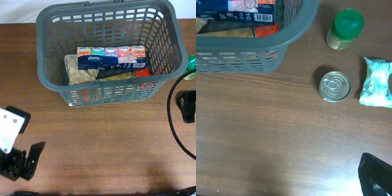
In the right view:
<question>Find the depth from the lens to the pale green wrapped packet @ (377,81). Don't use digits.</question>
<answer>forty-three centimetres</answer>
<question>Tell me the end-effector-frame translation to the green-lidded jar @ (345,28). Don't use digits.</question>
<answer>right: seventeen centimetres / up: five centimetres / forward: thirty-six centimetres</answer>
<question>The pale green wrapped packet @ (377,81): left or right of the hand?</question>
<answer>right</answer>
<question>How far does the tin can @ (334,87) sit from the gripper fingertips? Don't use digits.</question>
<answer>thirty-eight centimetres</answer>
